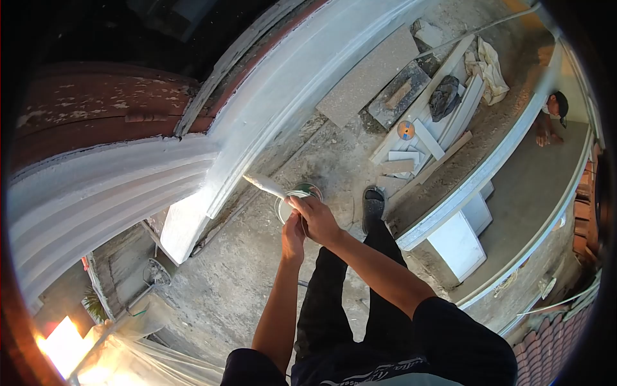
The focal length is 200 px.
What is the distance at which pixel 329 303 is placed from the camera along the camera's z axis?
1.914ft

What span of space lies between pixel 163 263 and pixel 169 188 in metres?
1.489

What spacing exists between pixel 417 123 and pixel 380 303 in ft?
2.623

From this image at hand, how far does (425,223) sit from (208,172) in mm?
848

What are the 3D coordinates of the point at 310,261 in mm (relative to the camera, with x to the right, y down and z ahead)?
(8, 371, 1148)

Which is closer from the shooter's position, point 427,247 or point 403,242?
point 403,242

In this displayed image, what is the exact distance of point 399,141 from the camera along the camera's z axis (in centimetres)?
83.9

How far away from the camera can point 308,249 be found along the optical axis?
1137mm

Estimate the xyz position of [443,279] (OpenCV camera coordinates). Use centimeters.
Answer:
(89.1, 52.7, 100.6)

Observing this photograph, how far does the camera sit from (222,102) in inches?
14.26

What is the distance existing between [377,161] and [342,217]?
1.132 feet

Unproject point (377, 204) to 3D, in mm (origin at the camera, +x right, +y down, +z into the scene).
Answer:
(342, 24, 938)

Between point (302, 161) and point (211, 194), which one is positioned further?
point (302, 161)

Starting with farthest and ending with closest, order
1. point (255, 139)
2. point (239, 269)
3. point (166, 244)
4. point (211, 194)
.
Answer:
point (239, 269) → point (166, 244) → point (211, 194) → point (255, 139)

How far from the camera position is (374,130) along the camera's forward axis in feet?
2.845

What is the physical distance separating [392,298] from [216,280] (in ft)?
4.775

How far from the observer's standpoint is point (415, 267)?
1.053 m

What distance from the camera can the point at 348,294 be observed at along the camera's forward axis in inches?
47.91

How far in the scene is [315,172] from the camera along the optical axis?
3.205 feet

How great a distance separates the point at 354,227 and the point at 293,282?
0.707 meters

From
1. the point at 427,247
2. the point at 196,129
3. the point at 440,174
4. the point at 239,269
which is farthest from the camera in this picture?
the point at 239,269

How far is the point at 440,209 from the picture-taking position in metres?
0.709

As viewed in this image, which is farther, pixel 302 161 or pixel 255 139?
pixel 302 161
